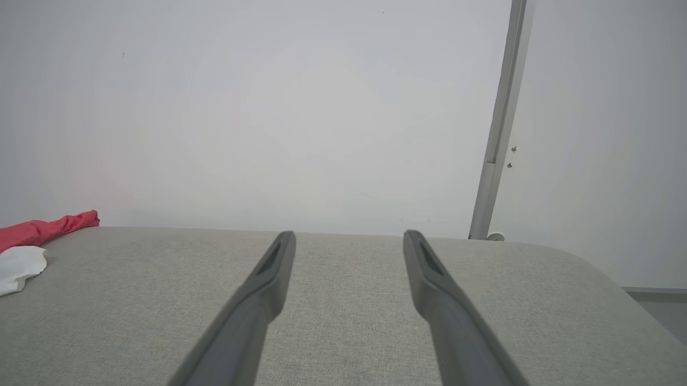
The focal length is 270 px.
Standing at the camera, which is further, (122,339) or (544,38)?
(544,38)

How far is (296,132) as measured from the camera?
57.8 cm

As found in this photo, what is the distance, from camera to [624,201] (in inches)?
24.46

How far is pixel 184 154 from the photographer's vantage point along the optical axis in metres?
0.619

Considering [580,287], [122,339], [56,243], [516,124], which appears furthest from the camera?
[516,124]

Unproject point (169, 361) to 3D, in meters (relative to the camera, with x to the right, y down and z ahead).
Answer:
(-0.168, 0.165, 0.251)

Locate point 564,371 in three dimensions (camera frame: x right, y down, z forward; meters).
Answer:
(0.207, 0.166, 0.235)

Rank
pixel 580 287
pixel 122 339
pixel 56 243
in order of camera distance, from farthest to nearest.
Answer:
pixel 56 243
pixel 580 287
pixel 122 339

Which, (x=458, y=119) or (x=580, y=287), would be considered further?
(x=458, y=119)

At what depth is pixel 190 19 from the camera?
1.669 feet

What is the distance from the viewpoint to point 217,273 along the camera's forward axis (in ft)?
1.213

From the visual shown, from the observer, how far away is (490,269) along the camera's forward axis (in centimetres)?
37.4

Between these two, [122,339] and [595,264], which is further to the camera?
[595,264]

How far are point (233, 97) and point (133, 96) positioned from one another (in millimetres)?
233

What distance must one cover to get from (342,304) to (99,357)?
0.256 m

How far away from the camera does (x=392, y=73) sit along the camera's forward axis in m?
0.519

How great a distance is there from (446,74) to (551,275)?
1.272 ft

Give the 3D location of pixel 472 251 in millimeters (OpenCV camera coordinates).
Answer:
(209, 94, 423)

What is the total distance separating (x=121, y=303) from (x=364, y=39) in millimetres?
564

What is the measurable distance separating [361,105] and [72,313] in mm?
551

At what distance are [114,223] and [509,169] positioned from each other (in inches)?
41.18

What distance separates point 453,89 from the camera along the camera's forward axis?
1.707 ft

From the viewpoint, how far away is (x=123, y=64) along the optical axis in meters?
0.548
